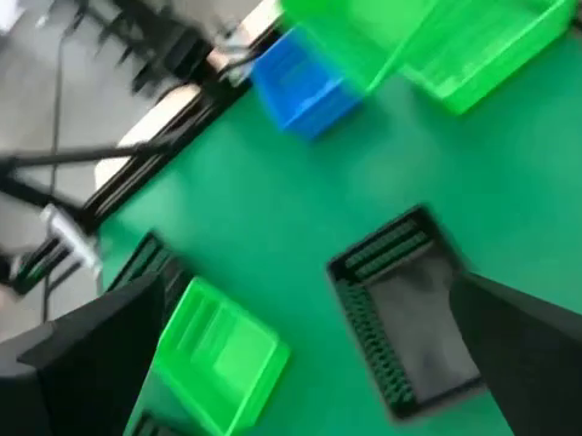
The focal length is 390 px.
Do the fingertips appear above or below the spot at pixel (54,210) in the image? Below.
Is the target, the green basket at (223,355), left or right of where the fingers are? Left.
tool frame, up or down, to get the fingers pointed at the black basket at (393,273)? Down.
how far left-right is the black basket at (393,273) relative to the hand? 4.4 inches to the right.
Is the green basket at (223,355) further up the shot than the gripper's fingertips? No.
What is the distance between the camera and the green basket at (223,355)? 18.7 inches.
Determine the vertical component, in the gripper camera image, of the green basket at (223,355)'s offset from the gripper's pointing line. 10.4 inches down.
